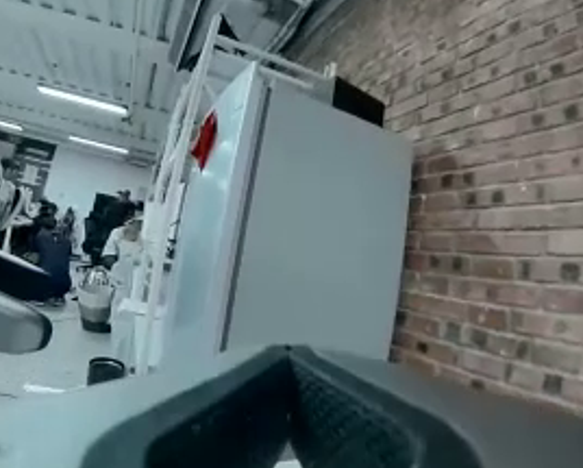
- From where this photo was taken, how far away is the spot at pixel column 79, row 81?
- 3.61 metres
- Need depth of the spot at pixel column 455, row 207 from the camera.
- 0.86 metres
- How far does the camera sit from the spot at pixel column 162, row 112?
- 4.05 metres
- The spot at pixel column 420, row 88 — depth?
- 1.02 metres
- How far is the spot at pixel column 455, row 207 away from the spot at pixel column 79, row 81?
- 4.69 metres
